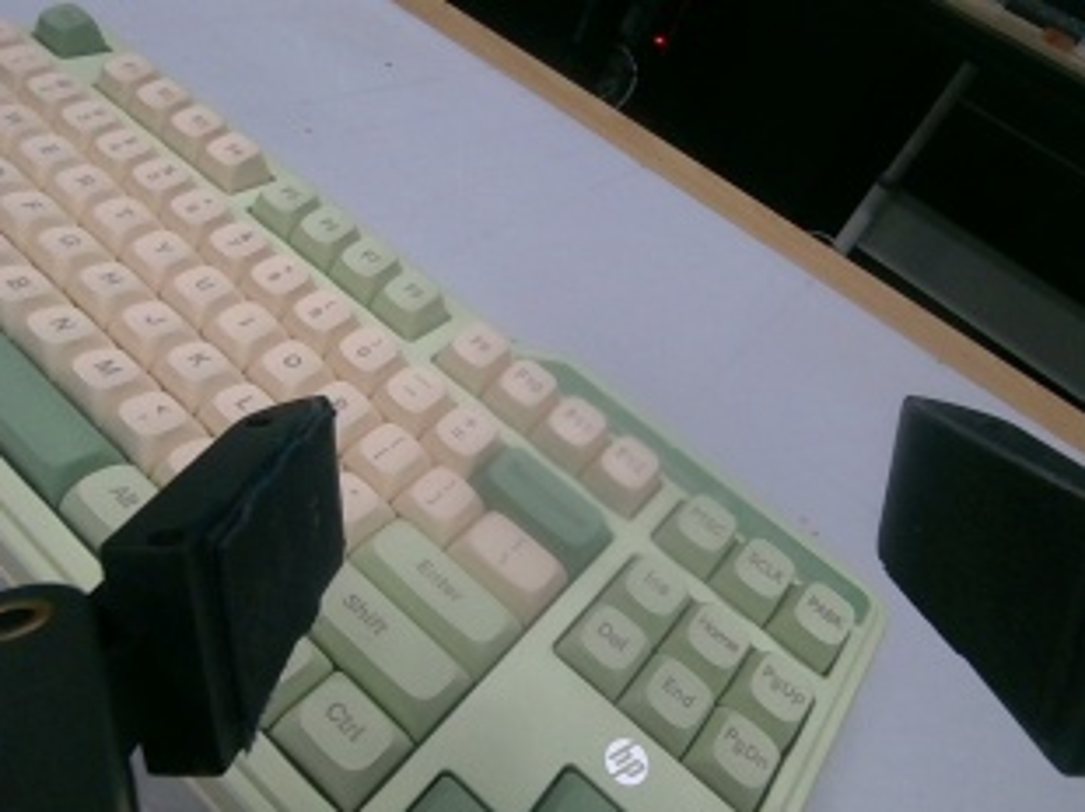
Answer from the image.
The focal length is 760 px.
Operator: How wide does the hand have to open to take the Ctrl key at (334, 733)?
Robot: 2.2cm.
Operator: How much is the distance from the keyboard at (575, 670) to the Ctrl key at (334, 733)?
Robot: 5.8cm.
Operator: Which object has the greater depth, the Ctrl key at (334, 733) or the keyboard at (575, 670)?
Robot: The keyboard.
